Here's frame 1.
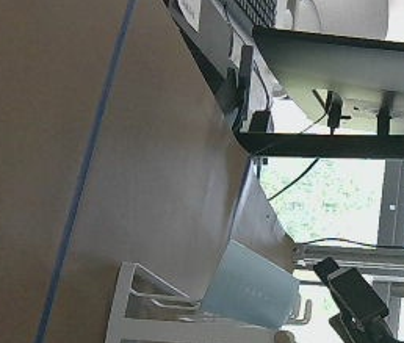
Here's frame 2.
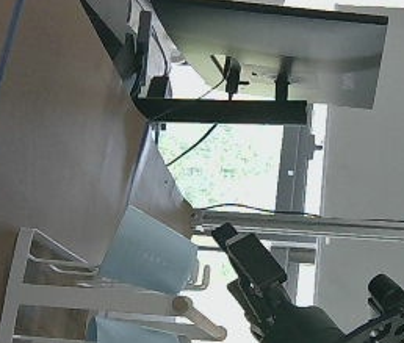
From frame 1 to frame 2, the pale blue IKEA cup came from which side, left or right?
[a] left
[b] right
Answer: b
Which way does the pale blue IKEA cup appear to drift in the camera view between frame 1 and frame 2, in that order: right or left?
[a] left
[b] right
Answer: a
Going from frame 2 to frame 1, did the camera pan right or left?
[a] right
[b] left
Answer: b
